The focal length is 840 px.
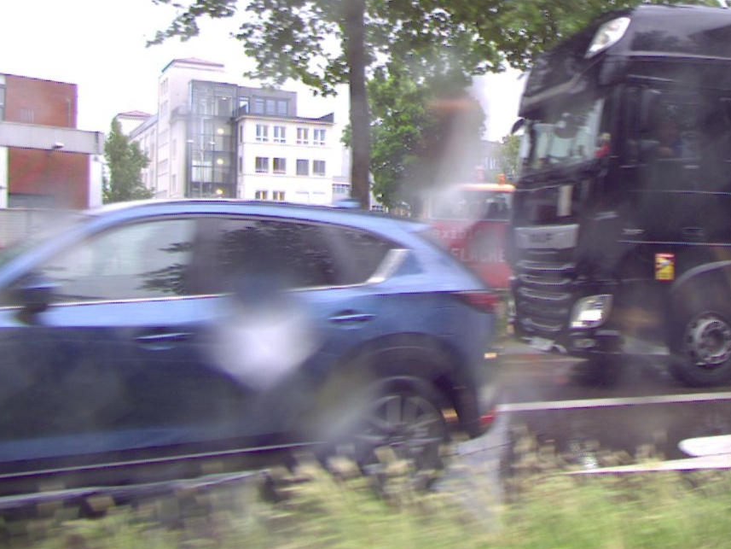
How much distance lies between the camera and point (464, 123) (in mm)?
38696

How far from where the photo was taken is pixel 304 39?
1637 centimetres

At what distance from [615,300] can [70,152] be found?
28032 millimetres

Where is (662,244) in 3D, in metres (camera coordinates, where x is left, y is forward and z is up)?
(-2.95, 8.12, 0.28)

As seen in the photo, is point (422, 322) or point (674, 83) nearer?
point (422, 322)

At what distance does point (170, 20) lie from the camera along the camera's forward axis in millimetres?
15068

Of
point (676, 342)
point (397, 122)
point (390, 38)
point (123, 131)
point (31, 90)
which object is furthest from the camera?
point (31, 90)

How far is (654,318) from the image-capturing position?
8.11 m

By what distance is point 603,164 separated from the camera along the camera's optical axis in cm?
808

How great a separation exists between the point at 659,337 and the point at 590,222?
128cm

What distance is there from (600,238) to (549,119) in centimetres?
168

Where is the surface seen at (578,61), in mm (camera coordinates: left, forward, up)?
(-2161, 8253, 2065)

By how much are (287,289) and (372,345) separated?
1.94 ft

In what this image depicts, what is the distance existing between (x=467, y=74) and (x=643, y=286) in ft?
28.2

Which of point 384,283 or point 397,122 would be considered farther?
point 397,122

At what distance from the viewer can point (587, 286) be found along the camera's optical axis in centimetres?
832

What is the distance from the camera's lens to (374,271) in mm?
4635

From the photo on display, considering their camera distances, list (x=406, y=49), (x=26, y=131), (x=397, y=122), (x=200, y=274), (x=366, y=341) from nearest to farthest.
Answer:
(x=200, y=274) < (x=366, y=341) < (x=406, y=49) < (x=26, y=131) < (x=397, y=122)

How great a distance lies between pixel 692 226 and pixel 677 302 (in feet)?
2.42

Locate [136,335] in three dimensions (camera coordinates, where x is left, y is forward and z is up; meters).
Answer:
(1.11, 4.24, -0.29)

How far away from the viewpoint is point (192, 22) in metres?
14.7

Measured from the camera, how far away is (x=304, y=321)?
454cm

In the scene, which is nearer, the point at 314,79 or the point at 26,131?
the point at 314,79
